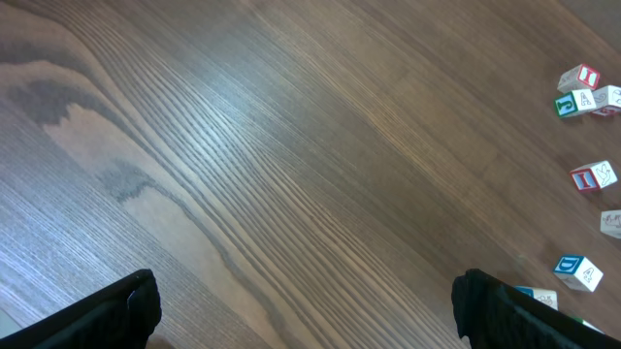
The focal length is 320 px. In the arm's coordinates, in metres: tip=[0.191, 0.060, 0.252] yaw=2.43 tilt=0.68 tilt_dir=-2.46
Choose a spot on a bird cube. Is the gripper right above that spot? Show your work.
Bird cube: at (580, 275)
Spot straight below the gripper: (275, 255)
Offset right in the image ≈ 0.358 m
Offset up in the image ≈ -0.021 m
Image right, in the arm's axes = (cos(yaw), sin(yaw)) = (cos(2.43), sin(2.43)) = (-0.757, 0.653)
Image up, in the arm's axes = (-sin(yaw), cos(yaw)) = (-0.653, -0.757)
Move = offset right * image right + offset up * image up = 0.358 * (-0.757, 0.653) + (-0.021) * (-0.653, -0.757) = (-0.257, 0.250) m
Goal = tip + move = (0.191, 0.060) + (-0.257, 0.250) = (-0.066, 0.310) m
Length of the move = sqrt((-0.257)^2 + 0.250^2) = 0.359 m
Lined up (within 0.02 m)? 0.359 >= 0.02, so no
